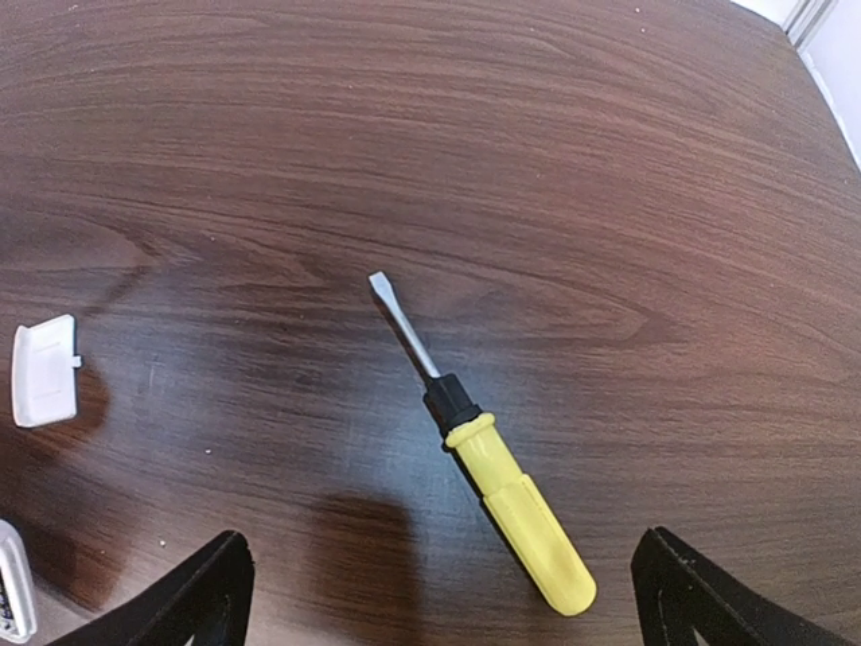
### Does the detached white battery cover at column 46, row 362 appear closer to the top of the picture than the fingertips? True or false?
true

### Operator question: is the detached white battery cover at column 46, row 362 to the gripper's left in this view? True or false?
true

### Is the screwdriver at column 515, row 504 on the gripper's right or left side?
right

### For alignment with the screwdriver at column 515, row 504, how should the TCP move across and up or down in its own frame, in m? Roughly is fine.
0.02 m to the right; 0.03 m down

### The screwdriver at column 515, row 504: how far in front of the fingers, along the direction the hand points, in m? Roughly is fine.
approximately 0.04 m

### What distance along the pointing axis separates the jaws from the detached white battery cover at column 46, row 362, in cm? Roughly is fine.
approximately 7 cm

